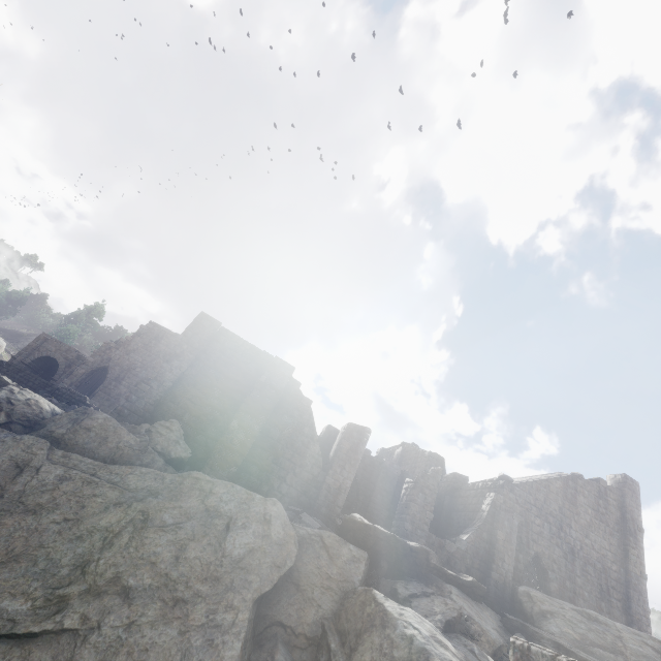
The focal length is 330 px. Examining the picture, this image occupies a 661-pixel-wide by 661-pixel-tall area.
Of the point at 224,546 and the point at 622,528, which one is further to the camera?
the point at 622,528

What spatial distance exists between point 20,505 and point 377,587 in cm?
1143

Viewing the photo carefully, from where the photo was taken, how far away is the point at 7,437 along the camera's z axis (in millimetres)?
10531

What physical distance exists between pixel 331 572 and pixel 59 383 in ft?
99.0

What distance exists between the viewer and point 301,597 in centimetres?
973

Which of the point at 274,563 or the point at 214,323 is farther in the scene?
the point at 214,323

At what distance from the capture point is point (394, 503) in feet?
72.6

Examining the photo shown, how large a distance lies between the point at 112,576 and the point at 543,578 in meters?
21.5

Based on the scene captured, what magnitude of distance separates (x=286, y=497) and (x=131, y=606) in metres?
8.20

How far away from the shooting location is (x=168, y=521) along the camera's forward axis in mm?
9766

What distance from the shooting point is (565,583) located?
18.5 metres

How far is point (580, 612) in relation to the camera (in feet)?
49.0

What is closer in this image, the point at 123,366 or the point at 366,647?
the point at 366,647

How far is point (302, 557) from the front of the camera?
10.7m

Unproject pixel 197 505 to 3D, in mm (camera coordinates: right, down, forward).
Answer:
(-4169, 5500, 10383)

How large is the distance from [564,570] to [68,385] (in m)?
38.4

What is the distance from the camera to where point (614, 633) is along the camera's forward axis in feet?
46.4

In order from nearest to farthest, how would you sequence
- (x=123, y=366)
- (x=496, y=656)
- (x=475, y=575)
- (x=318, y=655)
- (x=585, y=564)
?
(x=318, y=655), (x=496, y=656), (x=475, y=575), (x=585, y=564), (x=123, y=366)

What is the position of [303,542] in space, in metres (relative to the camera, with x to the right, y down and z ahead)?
(-0.92, 7.12, 11.09)

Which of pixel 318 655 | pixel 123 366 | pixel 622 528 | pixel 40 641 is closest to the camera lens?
pixel 40 641

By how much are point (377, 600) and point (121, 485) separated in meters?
8.35

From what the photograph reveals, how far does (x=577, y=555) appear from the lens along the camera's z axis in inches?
768

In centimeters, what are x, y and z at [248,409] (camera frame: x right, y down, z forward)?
(-408, 392, 1641)
